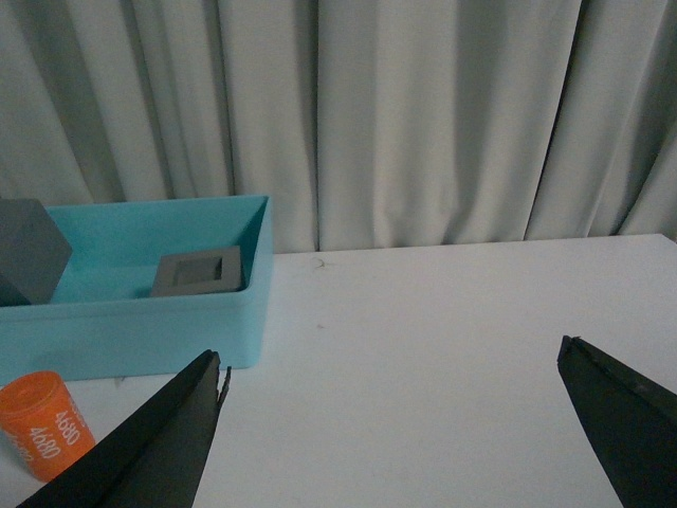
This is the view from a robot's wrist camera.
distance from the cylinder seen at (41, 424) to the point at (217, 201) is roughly 34.2 centimeters
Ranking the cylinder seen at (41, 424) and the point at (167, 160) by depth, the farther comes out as the point at (167, 160).
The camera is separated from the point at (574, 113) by 54.8 centimeters.
